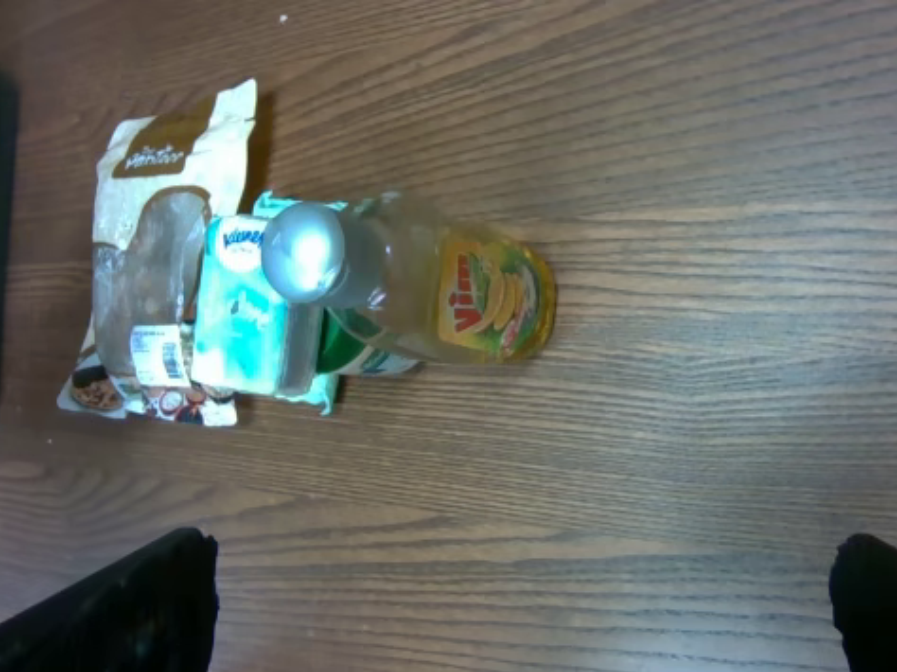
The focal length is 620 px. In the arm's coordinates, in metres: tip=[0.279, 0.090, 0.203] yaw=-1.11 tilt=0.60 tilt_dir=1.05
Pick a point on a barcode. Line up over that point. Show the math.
Barcode: pixel (173, 362)
Going straight down, the gripper lands at: (700, 438)
Error right in the image ≈ -0.316 m
Error up in the image ≈ 0.038 m
Image right, in the arm's axes = (cos(yaw), sin(yaw)) = (cos(-1.11), sin(-1.11)) = (0.445, -0.896)
Image up, in the arm's axes = (-sin(yaw), cos(yaw)) = (0.896, 0.445)
Move = error right × image right + error up × image up = -0.316 × (0.445, -0.896) + 0.038 × (0.896, 0.445) = (-0.107, 0.300) m
Target = tip + move = (0.279, 0.090) + (-0.107, 0.300) = (0.172, 0.390) m
Length of the move = √((-0.107)² + 0.300²) = 0.319 m
Lined up to begin with (within 0.02 m)? 0.319 ≥ 0.02, so no
